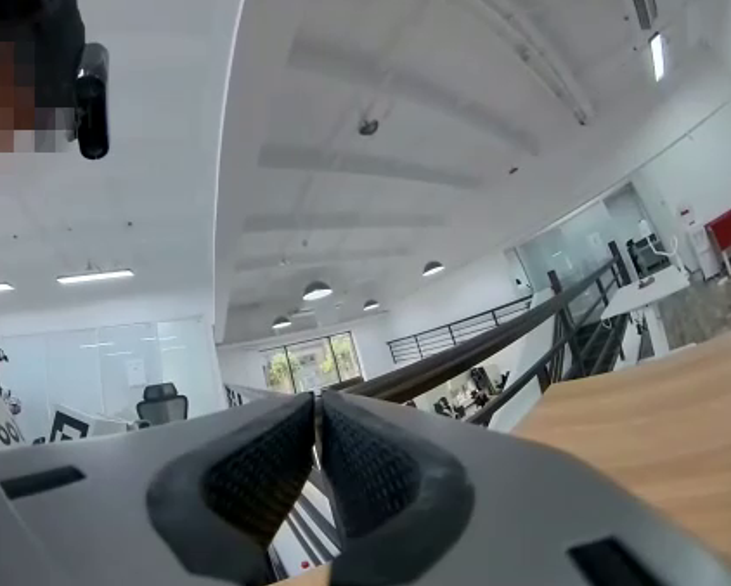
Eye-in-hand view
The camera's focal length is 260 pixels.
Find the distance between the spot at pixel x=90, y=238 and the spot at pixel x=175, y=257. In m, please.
Roughly 1.7 m.
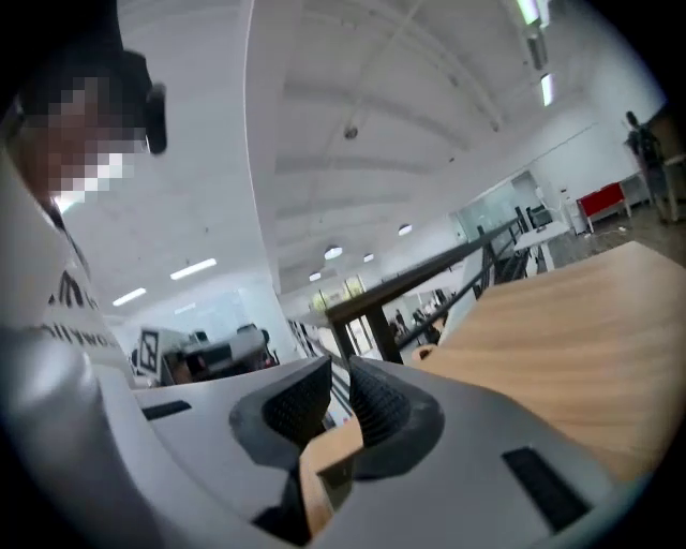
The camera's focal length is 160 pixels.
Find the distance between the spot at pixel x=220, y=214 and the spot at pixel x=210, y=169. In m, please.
Roughly 1.4 m.
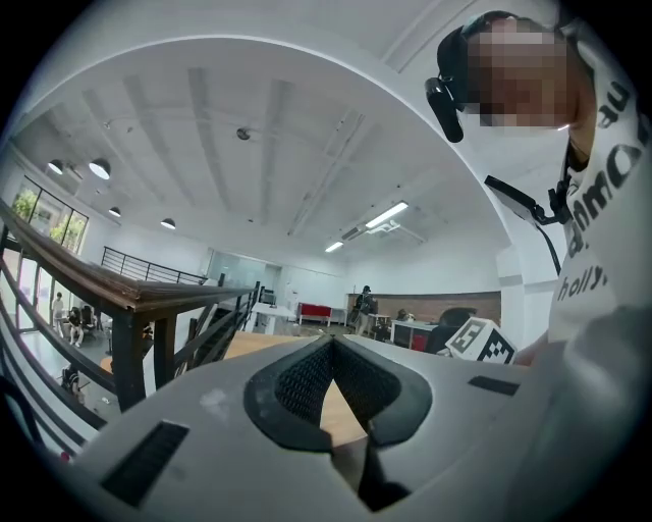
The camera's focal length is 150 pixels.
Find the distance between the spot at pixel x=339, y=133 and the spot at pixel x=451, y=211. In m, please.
Roughly 3.0 m.
